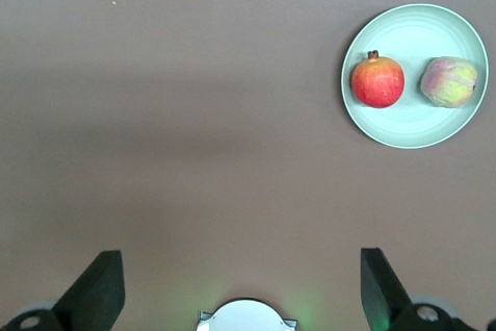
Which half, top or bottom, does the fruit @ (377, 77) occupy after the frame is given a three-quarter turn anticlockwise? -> Bottom
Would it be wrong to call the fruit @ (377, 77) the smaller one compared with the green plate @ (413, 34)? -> No
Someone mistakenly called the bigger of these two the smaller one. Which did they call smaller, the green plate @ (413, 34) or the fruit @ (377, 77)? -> The green plate
